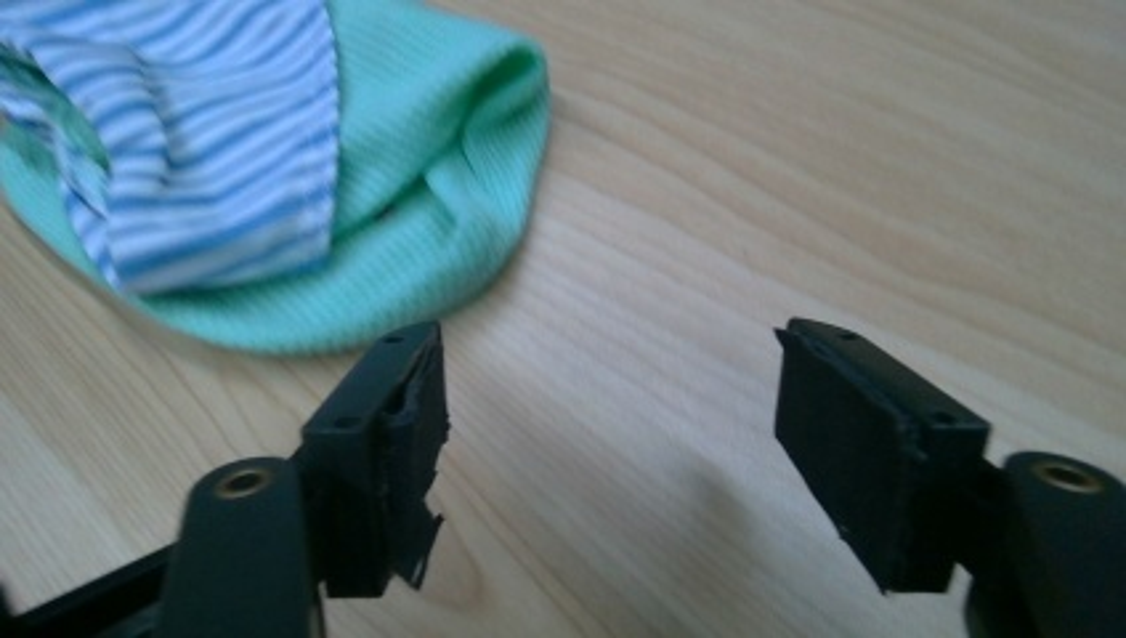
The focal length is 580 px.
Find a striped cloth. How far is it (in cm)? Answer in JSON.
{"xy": [173, 91], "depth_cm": 15.8}
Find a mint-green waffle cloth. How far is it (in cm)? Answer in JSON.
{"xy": [444, 75], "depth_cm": 15.5}
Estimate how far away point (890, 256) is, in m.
0.151
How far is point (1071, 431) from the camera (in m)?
0.127
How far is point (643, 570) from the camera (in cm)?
11.5
